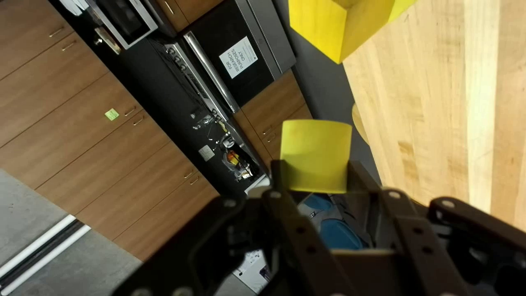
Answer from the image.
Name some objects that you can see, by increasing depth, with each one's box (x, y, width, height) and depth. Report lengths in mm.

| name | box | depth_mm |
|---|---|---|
| wooden cabinet | [0, 0, 73, 79] | 1998 |
| wooden cabinet | [0, 33, 108, 114] | 2147 |
| microwave | [86, 0, 72, 49] | 2241 |
| wooden cabinet | [0, 73, 142, 116] | 2318 |
| green sticky note | [105, 108, 14, 13] | 2481 |
| wooden cabinet | [36, 110, 133, 105] | 2489 |
| black oven | [182, 0, 114, 113] | 2501 |
| white paper sign | [219, 37, 39, 42] | 2508 |
| wooden cabinet | [76, 142, 121, 98] | 2738 |
| wooden cabinet | [242, 70, 63, 73] | 2919 |
| wooden cabinet | [113, 173, 105, 88] | 2933 |
| white paper sign | [198, 145, 17, 16] | 3061 |
| wooden cabinet | [263, 104, 49, 56] | 3075 |

